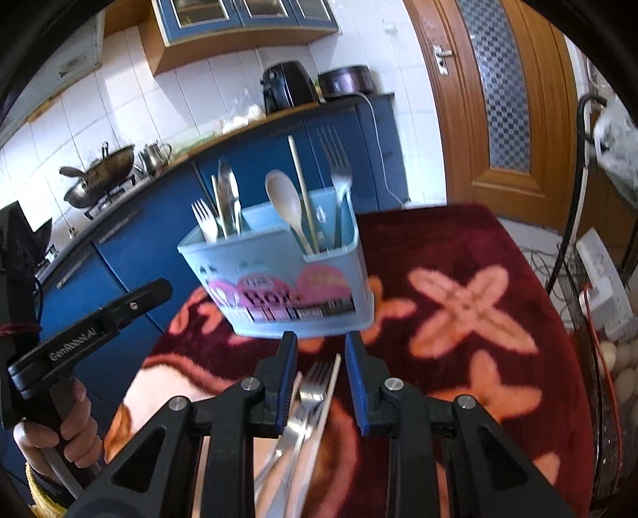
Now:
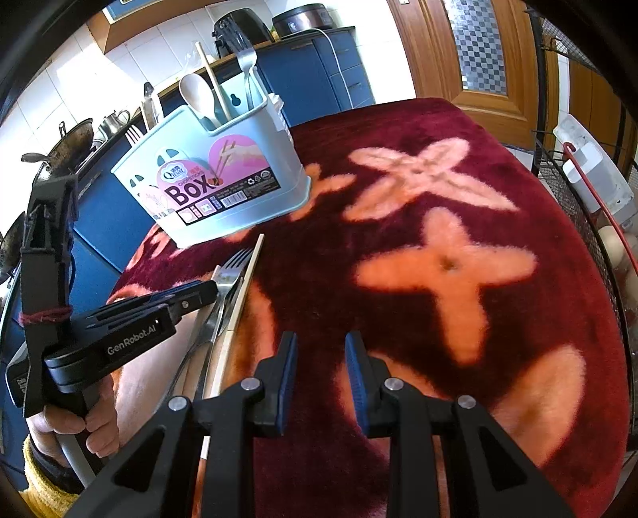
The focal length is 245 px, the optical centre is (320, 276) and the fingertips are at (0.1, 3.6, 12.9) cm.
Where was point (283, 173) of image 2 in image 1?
[360, 300]
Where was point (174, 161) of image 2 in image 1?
[261, 273]
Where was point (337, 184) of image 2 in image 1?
[400, 310]
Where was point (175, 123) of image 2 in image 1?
[272, 241]
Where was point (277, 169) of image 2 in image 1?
[357, 297]
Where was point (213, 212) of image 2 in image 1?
[286, 318]
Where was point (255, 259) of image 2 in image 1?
[335, 379]
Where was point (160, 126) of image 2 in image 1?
[253, 236]
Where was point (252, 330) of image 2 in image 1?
[336, 440]
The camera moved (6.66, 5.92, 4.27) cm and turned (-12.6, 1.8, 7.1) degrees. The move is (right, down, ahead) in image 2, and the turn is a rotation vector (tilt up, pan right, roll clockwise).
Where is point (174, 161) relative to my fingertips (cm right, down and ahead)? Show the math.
In image 1: (261, 273)
Lens distortion: too large to triangulate
Estimated depth ≈ 17.7 cm
Right of the camera ≈ -13.3 cm
Down from the camera ≈ -10.5 cm
Offset = (right, down, depth) − fingertips = (-13.3, -10.5, 17.7) − (0.1, 3.6, 12.9) = (-13.4, -14.1, 4.8) cm
Would closing now pinch that exact spot? no
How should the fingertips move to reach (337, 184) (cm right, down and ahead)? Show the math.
In image 1: (400, 310)
Lens distortion: too large to triangulate
Estimated depth ≈ 22.7 cm
Right of the camera ≈ 1.8 cm
Down from the camera ≈ -9.0 cm
Offset = (right, down, depth) − fingertips = (1.8, -9.0, 22.7) − (0.1, 3.6, 12.9) = (1.7, -12.6, 9.8) cm
Would closing now pinch that exact spot? no
